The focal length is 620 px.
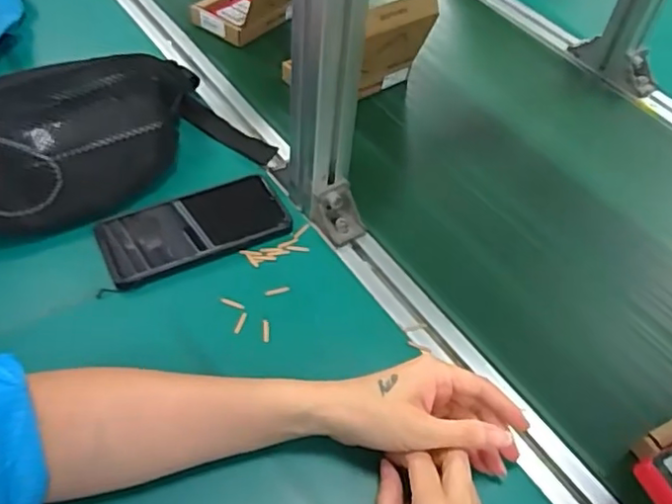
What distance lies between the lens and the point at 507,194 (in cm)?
66.8

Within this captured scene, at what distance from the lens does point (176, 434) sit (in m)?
0.40

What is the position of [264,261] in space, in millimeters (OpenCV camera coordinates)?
(-64, 9, 551)

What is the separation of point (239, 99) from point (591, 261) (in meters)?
0.42

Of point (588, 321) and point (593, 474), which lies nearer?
point (593, 474)

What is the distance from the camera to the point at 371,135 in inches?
27.15

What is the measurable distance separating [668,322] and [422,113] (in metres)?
0.34

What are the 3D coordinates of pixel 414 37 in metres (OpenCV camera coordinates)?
(0.087, -0.239, 0.690)

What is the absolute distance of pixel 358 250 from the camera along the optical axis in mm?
579

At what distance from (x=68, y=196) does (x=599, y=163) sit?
1.850 ft

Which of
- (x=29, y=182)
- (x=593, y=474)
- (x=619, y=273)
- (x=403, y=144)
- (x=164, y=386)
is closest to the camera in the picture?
(x=164, y=386)

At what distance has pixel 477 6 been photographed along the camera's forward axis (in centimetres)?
90.8

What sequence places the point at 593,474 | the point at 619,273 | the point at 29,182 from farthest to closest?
the point at 619,273 > the point at 29,182 > the point at 593,474

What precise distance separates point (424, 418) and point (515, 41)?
0.62m

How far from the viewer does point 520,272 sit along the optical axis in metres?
0.60

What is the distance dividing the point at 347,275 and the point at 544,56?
0.47 meters

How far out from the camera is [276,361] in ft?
1.61

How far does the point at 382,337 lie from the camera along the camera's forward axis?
509mm

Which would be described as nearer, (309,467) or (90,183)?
(309,467)

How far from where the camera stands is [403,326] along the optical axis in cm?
52.0

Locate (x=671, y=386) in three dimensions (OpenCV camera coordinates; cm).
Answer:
(27.9, 11.2, 51.4)

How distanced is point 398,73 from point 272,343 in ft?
1.31

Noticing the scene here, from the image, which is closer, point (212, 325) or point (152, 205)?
point (212, 325)
